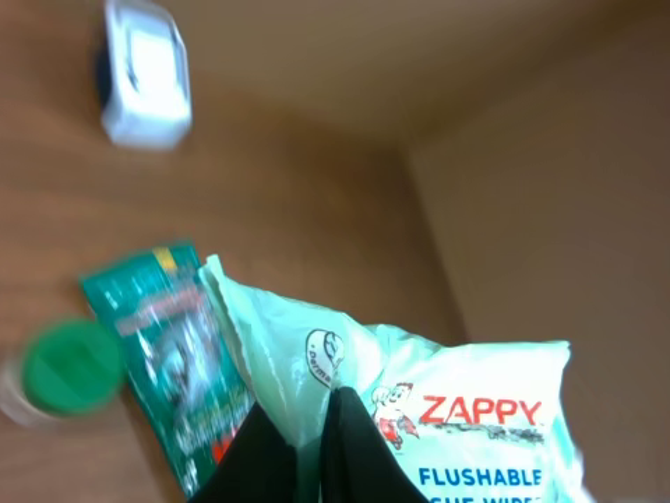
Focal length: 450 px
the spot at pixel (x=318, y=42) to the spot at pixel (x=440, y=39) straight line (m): 0.204
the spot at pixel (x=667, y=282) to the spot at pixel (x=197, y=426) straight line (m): 0.757
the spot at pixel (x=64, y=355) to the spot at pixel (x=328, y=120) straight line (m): 0.671
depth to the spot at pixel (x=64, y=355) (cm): 30.2
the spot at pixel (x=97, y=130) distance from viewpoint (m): 0.484
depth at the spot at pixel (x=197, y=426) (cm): 42.3
